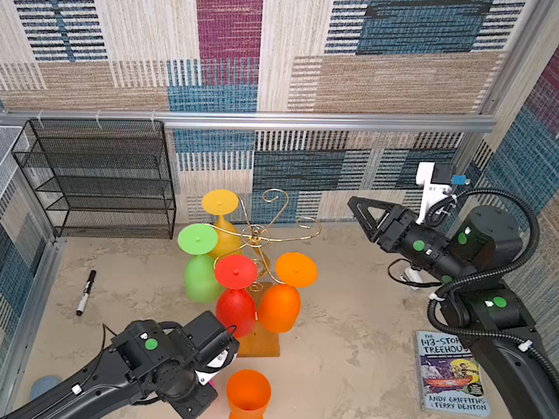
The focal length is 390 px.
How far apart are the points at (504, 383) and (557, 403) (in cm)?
5.4
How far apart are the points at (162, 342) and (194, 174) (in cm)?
73.4
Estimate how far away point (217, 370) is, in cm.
59.1
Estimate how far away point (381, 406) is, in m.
0.884
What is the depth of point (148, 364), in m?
0.467
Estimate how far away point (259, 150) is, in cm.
107.4
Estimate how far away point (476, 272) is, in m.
0.500
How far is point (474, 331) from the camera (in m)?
0.500
